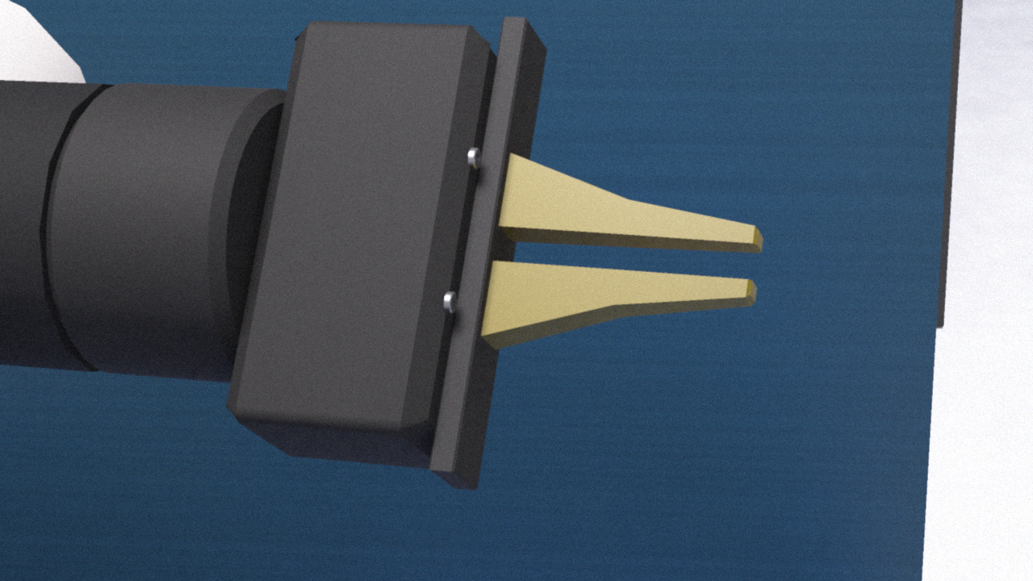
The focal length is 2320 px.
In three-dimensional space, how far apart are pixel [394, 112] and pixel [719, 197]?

31.4 centimetres

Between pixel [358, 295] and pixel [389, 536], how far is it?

41.3 centimetres

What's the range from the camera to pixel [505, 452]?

89.0 centimetres

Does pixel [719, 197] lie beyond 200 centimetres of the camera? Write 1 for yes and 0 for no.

0

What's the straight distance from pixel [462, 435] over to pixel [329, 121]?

7.9 centimetres

